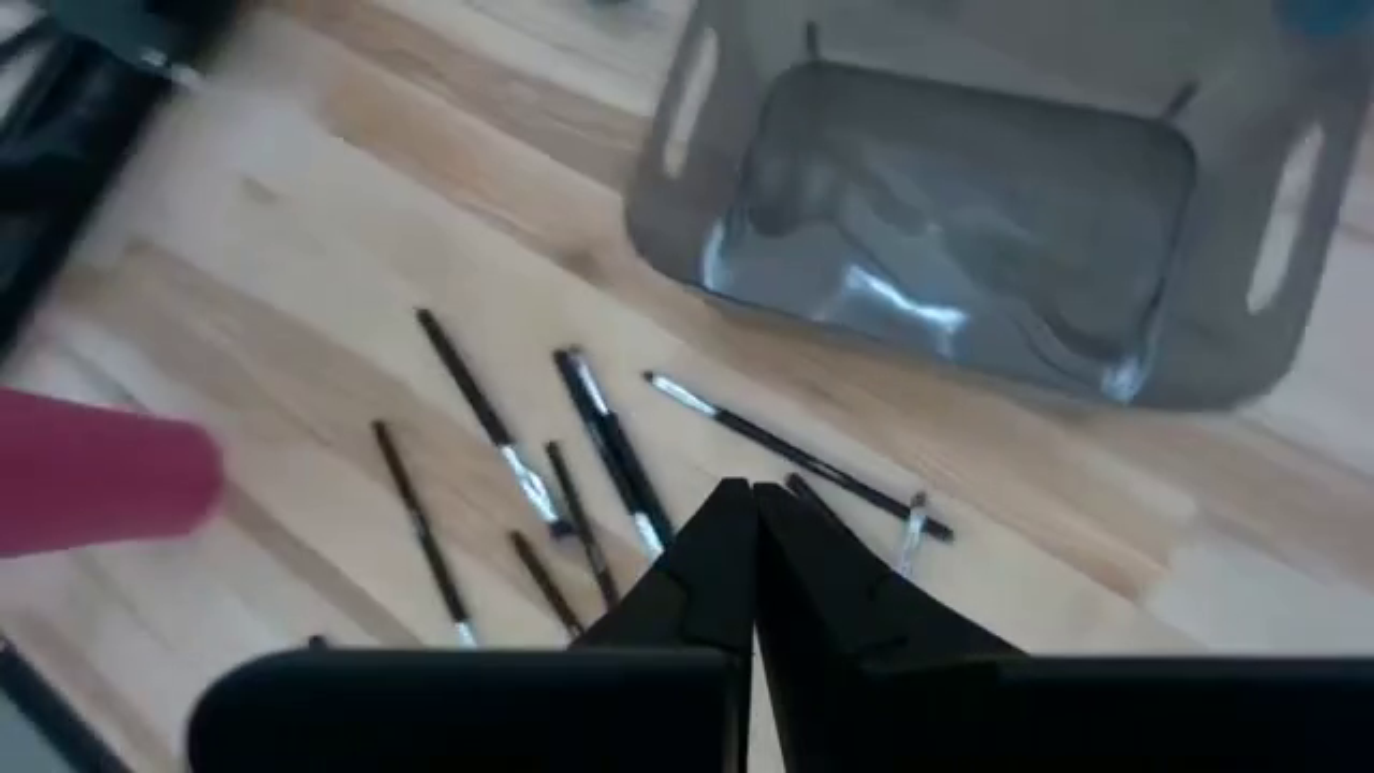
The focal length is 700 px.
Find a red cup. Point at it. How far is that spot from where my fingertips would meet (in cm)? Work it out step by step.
Where the fingertips would meet: at (754, 507), depth ~ 10.9 cm
Red cup: at (112, 473), depth ~ 29.8 cm
Ahead = object depth - fingertip depth = 29.8 - 10.9 = 18.9 cm
Right of the fingertips ~ -26.0 cm
Down from the fingertips ~ 1.8 cm
Straight-line distance = sqrt(ahead**2 + right**2 + down**2) = sqrt(18.9**2 + (-26.0)**2 + 1.8**2) = 32.2 cm
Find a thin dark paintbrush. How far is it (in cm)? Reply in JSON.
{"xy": [660, 383], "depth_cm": 30.3}
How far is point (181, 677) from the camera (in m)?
0.335
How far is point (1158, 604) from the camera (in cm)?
25.0
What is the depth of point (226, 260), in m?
0.367
